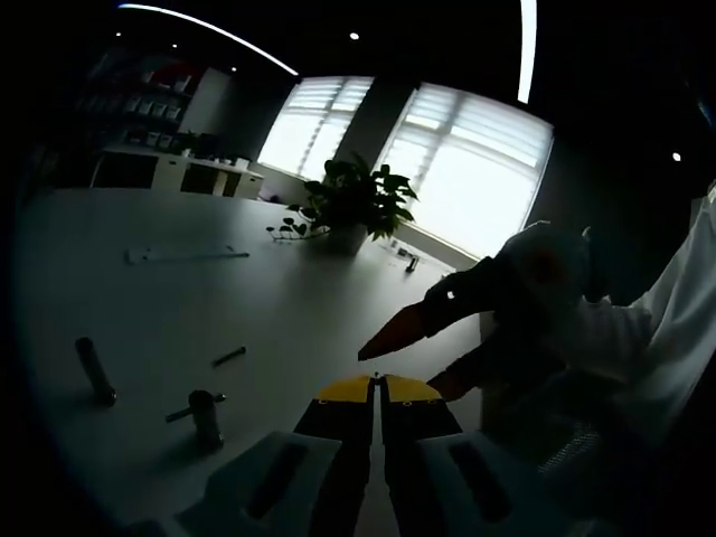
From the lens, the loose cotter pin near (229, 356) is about 0.23 meters away.
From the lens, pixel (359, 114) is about 2.62 meters away.
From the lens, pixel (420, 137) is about 2.39 meters away.
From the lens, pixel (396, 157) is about 2.53 meters away.
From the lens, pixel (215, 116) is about 3.41 meters away.
